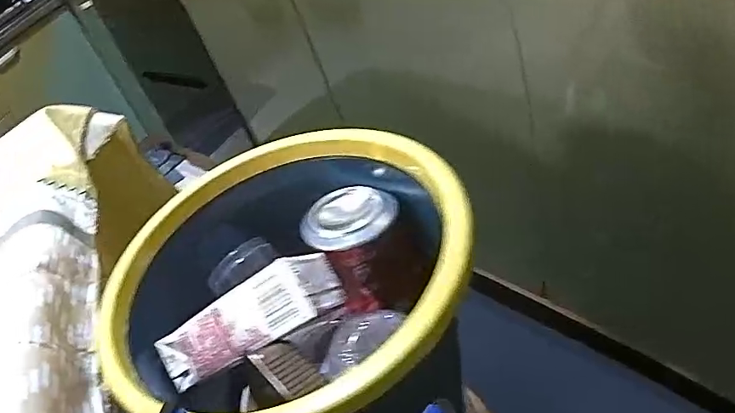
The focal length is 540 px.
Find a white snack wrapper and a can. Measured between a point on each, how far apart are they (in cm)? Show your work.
White snack wrapper: pixel (282, 298), depth ≈ 29.3 cm
Can: pixel (357, 225), depth ≈ 34.5 cm
Difference across the image ≈ 6.6 cm
Depth difference = 34.5 − 29.3 = 5.2 cm
Straight-line distance = √(difference across the image² + depth difference²) = √(6.6² + 5.2²) = 8.4 cm
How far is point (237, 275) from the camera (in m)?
0.375
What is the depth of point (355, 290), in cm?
35.2
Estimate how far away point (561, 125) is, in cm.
57.6
